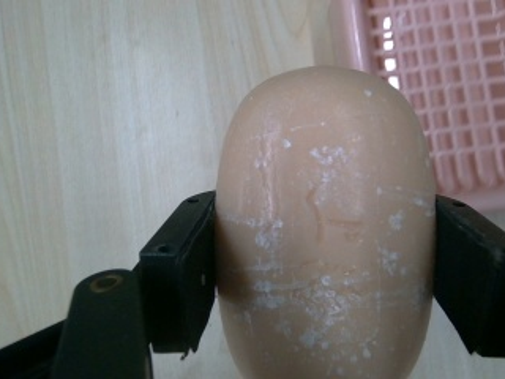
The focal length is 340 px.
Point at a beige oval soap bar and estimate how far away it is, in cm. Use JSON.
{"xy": [325, 228], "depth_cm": 7.2}
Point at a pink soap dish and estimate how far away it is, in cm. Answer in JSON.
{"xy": [472, 56], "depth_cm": 14.9}
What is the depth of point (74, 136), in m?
0.174
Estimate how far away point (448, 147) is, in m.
0.148
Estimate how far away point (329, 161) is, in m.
0.073
